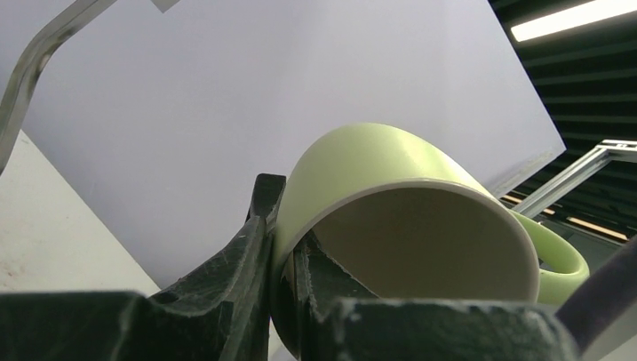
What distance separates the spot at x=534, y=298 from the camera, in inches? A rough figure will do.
Roughly 5 inches.
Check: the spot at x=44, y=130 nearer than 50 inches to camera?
yes
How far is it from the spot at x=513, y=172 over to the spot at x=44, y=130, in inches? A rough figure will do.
Around 39 inches.
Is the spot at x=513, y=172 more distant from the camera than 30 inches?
yes
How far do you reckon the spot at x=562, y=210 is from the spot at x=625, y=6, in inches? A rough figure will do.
I'd say 79 inches.
